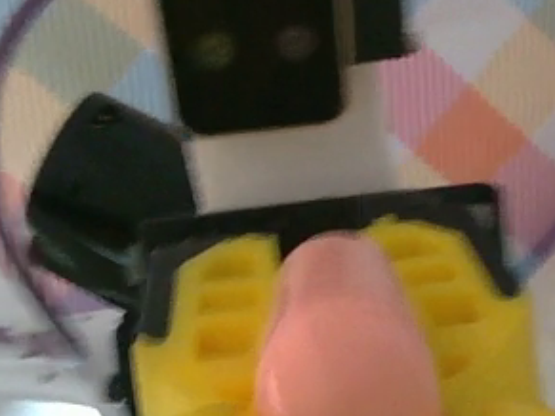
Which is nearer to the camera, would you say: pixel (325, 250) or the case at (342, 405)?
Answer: case at (342, 405)
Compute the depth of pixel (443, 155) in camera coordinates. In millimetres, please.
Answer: 748
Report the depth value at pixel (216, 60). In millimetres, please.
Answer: 167
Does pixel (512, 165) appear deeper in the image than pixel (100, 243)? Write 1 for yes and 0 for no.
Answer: 1
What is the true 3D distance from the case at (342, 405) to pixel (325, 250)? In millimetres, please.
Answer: 27
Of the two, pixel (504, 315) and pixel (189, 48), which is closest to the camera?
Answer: pixel (504, 315)
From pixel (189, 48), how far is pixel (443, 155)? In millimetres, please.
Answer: 612
